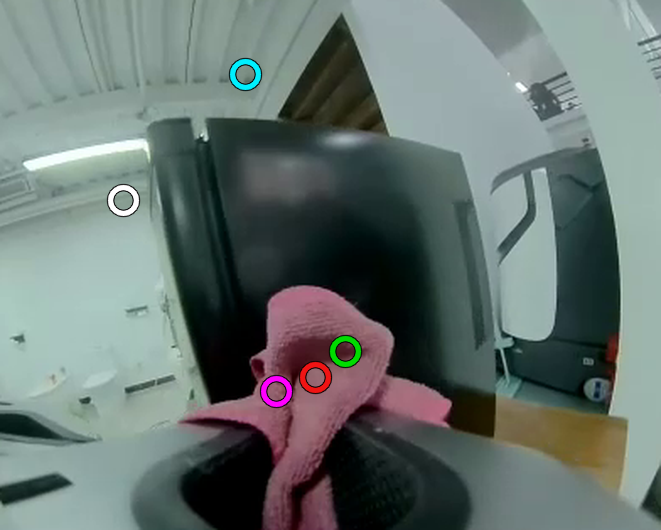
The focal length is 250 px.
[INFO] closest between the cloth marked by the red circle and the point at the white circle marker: cloth marked by the red circle
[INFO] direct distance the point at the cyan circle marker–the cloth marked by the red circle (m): 2.8
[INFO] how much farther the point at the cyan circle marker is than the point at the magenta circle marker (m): 1.9
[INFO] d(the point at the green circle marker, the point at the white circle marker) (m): 4.0
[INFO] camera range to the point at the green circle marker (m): 0.1
